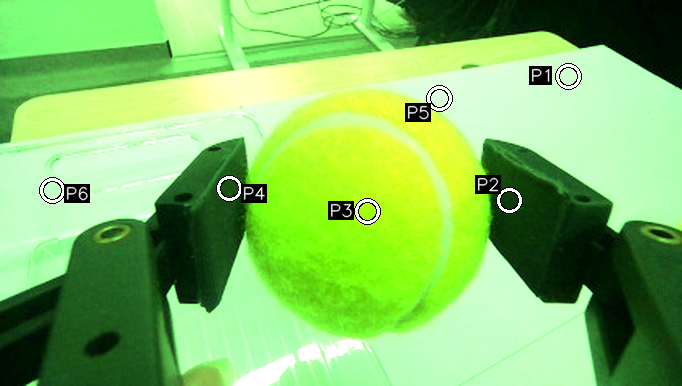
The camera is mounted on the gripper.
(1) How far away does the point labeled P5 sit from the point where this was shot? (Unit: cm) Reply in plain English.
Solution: That's 40.8cm.
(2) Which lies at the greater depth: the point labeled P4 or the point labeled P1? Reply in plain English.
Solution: The point labeled P1 is the farther one.
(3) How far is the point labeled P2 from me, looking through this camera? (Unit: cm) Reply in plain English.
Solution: It's 9.5cm away.
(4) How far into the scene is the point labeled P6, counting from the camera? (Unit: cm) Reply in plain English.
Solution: Around 21.1cm.
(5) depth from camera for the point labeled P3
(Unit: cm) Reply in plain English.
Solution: About 7.9cm from the camera.
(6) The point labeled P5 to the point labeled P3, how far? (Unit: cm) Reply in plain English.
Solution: That's roughly 36.6cm.
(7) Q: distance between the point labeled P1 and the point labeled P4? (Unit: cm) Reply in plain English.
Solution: About 55.9cm.
